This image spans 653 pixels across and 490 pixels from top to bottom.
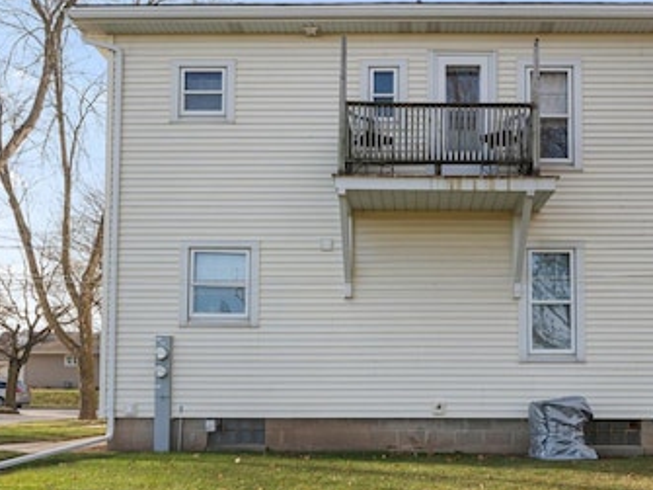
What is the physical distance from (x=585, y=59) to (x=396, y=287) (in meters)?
4.20

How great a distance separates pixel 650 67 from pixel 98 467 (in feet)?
29.3

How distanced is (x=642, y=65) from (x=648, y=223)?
2.25 m

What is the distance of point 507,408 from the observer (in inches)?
430

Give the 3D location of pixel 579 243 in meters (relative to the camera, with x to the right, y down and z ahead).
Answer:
(3.52, -0.03, 11.05)

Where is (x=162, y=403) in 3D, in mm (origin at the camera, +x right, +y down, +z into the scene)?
(-2235, 2178, 11420)

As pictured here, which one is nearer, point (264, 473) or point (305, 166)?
point (264, 473)

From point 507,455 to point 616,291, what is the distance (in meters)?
2.70

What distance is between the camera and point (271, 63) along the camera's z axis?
1190cm

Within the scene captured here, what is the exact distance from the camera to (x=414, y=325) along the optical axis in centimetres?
1120

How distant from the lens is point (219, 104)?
12.0m

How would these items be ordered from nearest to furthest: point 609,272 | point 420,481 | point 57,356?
point 420,481
point 609,272
point 57,356

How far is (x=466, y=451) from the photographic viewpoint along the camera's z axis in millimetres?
10934

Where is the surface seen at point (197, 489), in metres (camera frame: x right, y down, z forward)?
(-1.23, 2.35, 7.91)

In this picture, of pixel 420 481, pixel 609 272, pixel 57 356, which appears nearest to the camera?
pixel 420 481

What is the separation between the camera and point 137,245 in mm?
11777

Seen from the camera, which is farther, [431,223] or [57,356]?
[57,356]

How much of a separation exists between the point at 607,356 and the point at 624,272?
1185mm

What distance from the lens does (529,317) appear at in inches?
436

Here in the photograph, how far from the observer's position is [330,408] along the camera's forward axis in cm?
1122

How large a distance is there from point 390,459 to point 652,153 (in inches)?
218

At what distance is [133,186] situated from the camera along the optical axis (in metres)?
11.9

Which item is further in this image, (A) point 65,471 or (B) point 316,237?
(B) point 316,237
